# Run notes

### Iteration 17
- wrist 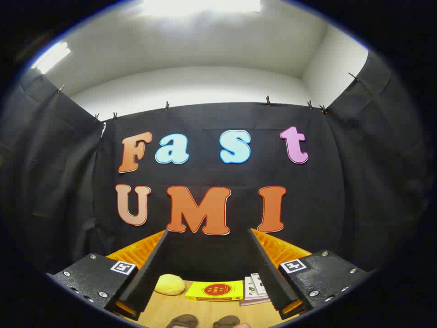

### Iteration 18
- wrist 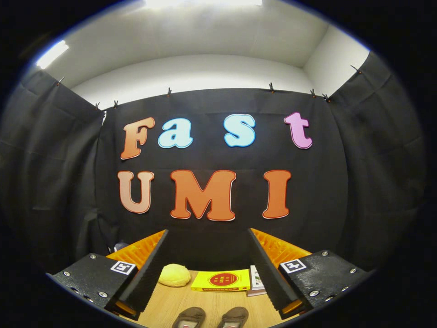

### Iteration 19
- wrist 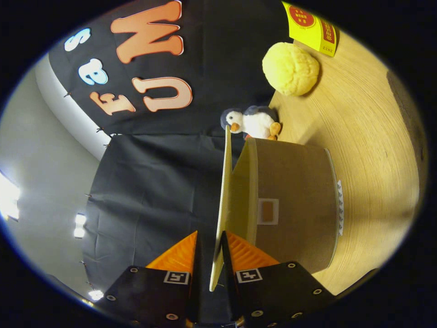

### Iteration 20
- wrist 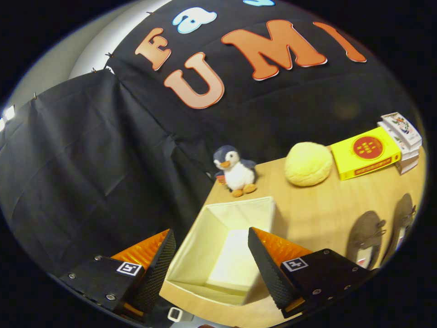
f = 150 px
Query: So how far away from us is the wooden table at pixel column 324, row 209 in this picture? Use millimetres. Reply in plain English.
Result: Seen from the camera, the wooden table at pixel column 324, row 209 lies at a depth of 335 mm.
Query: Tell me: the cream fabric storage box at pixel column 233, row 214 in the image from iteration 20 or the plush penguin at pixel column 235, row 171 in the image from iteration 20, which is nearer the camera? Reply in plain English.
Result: Checking the cream fabric storage box at pixel column 233, row 214 in the image from iteration 20 against the plush penguin at pixel column 235, row 171 in the image from iteration 20, the one with less depth is the cream fabric storage box.
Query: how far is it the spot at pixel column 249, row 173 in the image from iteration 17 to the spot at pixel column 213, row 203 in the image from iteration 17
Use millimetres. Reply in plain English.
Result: Going straight from the spot at pixel column 249, row 173 in the image from iteration 17 to the spot at pixel column 213, row 203 in the image from iteration 17 covers 282 mm.
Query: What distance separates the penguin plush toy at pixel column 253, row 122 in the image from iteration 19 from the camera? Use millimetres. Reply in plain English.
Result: The picture puts the penguin plush toy at pixel column 253, row 122 in the image from iteration 19 at a depth of 485 mm.
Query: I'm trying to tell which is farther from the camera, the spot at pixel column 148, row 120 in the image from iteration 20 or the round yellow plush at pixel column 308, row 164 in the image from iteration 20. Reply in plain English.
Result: Of the spot at pixel column 148, row 120 in the image from iteration 20 and the round yellow plush at pixel column 308, row 164 in the image from iteration 20, the more distant from the viewpoint is the spot at pixel column 148, row 120 in the image from iteration 20.
